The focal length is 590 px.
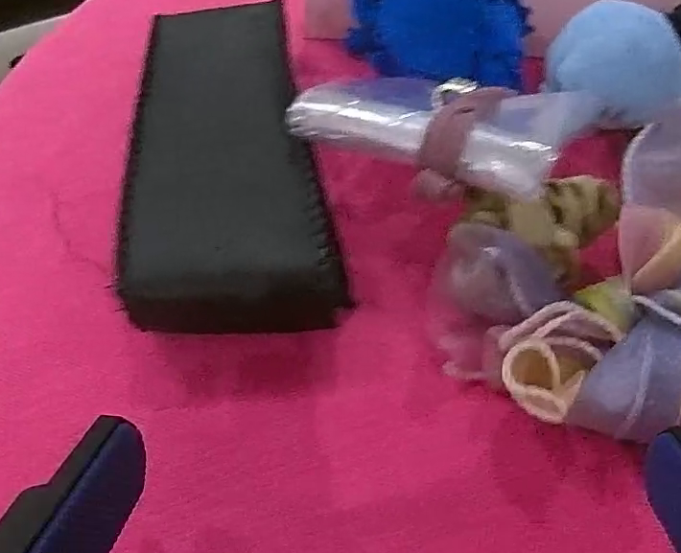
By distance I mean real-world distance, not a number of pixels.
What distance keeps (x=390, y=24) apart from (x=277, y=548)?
0.555ft

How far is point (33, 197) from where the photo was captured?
0.680ft

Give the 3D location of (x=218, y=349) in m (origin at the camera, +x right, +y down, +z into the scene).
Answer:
(-0.035, 0.021, 0.169)

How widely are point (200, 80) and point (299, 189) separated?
0.065 meters

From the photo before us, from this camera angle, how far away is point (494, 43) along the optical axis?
19.6 centimetres

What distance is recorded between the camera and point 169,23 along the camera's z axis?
22.2 centimetres

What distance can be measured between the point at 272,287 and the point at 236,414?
36mm

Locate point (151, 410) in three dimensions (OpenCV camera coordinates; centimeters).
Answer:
(-5.3, 3.8, 15.7)

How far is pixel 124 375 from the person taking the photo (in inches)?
6.53

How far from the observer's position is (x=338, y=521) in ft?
0.462

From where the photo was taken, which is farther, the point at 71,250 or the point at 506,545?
the point at 71,250

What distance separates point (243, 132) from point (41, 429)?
11.1 centimetres

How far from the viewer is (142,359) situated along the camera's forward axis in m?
0.168

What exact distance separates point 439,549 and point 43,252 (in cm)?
16.0

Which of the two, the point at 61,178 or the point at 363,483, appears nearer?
the point at 363,483

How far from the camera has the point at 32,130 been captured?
229 millimetres

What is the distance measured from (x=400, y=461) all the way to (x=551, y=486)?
0.041 m

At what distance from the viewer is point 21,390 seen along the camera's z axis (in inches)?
6.48

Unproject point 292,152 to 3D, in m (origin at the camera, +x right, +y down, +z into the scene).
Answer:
(-0.015, -0.037, 0.178)

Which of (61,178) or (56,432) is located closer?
(56,432)

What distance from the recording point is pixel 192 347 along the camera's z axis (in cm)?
16.9
